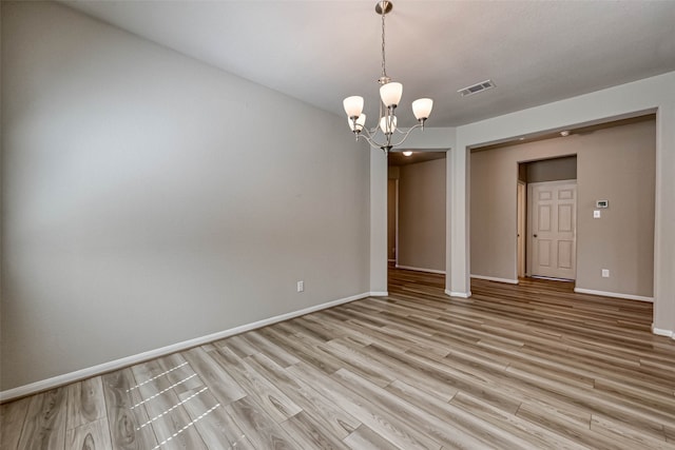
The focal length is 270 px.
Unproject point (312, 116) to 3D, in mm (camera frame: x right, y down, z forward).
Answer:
(-323, -1415, 3576)

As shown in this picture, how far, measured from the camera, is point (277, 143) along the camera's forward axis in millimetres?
3219

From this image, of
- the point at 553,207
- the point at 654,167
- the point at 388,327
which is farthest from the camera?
the point at 553,207

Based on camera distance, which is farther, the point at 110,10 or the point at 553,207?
the point at 553,207

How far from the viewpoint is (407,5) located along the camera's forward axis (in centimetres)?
194

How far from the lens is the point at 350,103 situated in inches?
82.0

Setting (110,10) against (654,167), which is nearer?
(110,10)

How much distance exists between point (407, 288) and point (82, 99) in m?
4.78

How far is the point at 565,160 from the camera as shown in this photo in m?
5.46

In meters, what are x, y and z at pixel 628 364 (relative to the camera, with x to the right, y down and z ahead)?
(2.40, 1.15, 2.27)

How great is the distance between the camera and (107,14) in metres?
2.07

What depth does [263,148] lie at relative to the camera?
3090 mm

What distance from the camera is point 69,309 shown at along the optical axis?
6.59 ft

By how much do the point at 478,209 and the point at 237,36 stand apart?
5327 millimetres

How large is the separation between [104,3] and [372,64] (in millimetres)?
2127

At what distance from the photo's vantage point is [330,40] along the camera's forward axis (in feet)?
7.62

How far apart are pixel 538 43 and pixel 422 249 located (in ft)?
16.1

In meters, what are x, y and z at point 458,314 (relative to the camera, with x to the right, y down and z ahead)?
(1.55, 1.15, 3.52)

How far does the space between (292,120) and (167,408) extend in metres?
2.98

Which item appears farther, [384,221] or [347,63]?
[384,221]

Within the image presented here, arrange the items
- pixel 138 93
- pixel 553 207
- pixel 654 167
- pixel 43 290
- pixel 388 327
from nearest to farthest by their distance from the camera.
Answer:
1. pixel 43 290
2. pixel 138 93
3. pixel 388 327
4. pixel 654 167
5. pixel 553 207

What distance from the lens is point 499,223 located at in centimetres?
551

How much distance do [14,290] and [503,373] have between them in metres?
3.52
